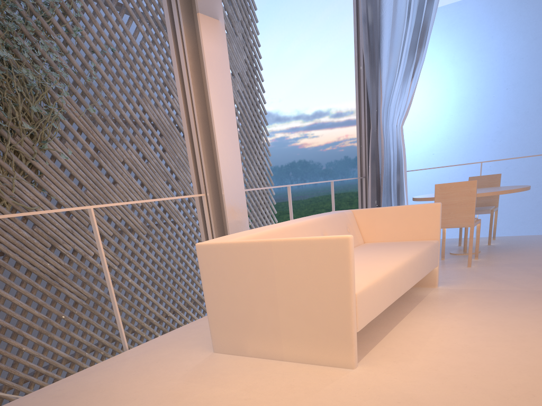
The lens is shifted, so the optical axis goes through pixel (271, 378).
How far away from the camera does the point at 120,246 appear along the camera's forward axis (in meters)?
3.34

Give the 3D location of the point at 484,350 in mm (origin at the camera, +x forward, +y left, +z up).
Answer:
(1207, -592, 77)

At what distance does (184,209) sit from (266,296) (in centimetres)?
314

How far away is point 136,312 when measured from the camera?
3.63 m

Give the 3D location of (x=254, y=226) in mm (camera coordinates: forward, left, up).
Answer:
(5338, 198, 1858)

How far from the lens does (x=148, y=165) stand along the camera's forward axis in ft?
11.6

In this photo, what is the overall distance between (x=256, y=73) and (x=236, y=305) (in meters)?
4.88

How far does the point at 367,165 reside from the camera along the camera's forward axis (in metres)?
3.19

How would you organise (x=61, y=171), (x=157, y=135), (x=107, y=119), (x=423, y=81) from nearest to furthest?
(x=61, y=171), (x=107, y=119), (x=157, y=135), (x=423, y=81)

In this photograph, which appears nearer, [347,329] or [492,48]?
[347,329]

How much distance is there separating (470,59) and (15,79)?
7.95m

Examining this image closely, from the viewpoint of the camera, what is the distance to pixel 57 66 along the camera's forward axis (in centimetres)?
293

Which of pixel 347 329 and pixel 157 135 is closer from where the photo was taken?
pixel 347 329

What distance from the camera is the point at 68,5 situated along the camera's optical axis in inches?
108

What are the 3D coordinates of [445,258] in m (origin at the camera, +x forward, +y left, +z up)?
(2.51, -1.01, 0.69)

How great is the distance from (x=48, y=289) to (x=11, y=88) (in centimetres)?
116

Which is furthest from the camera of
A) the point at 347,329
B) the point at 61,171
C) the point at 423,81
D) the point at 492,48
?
the point at 423,81

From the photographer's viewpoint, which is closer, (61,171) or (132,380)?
(132,380)

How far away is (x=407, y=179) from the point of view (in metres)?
8.75

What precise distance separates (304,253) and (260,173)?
4.60 meters

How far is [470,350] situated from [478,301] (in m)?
0.54

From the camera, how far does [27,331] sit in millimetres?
2790

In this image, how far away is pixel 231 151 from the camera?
69.6 inches
